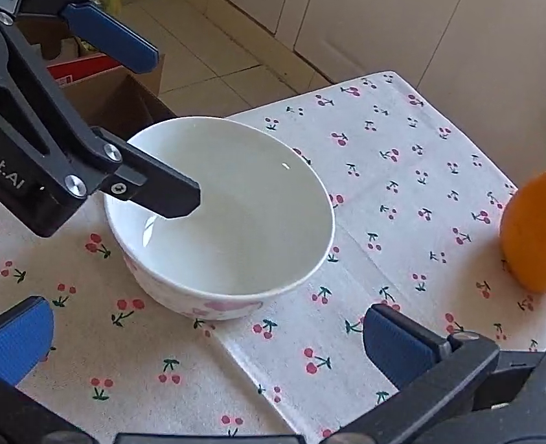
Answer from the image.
[request] Which is at less depth: the spot at (75, 137) or the spot at (504, 275)?
[reply] spot at (75, 137)
[request] How much is the distance from the spot at (198, 69) to the spot at (98, 131)? Report lengths in metres.
[reply] 1.244
[request] Work out whether the spot at (460, 12) or the spot at (98, 131) is the more distant one.
[reply] spot at (460, 12)
[request] How far away does the spot at (198, 69) sit from the point where this was shot? Report lengths in metres.
[reply] 1.310
[request] So how far away from us is the spot at (535, 232) in this picture? Report lengths in metres.
[reply] 0.287
[request] the depth at the spot at (443, 238)? Report lengths in metres.
[reply] 0.324
